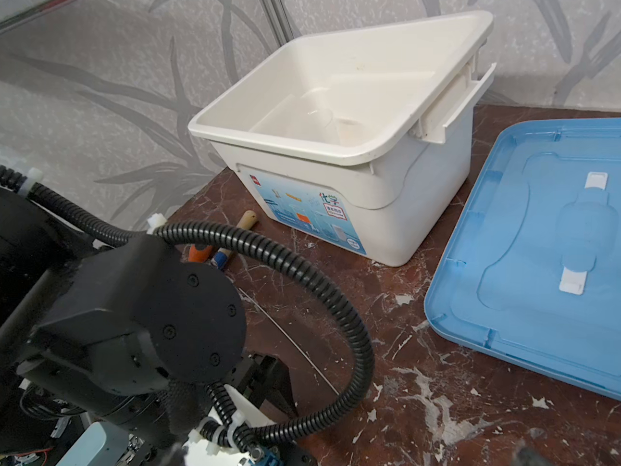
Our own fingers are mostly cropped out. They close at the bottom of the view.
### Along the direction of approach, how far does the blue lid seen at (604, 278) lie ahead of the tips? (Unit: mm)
206

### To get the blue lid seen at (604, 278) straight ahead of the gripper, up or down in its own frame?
down

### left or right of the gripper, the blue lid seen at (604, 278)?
right

